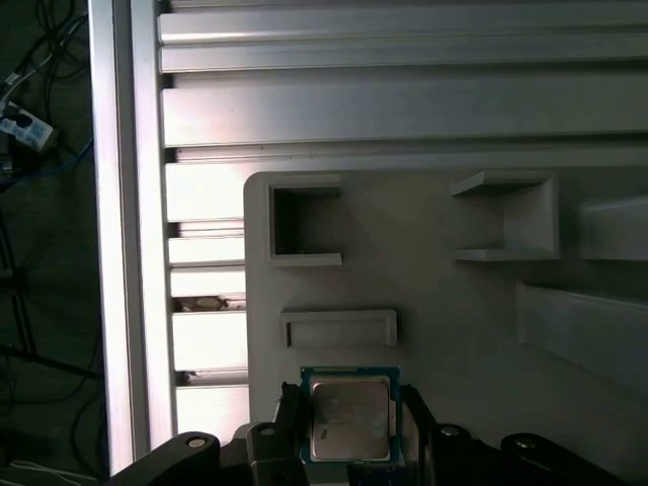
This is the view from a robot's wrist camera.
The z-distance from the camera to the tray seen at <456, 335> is 20.9 cm.
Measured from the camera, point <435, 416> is 21.0 cm away.
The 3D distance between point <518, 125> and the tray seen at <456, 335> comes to 11.8 cm.
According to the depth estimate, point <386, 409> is 14.4 cm from the camera.
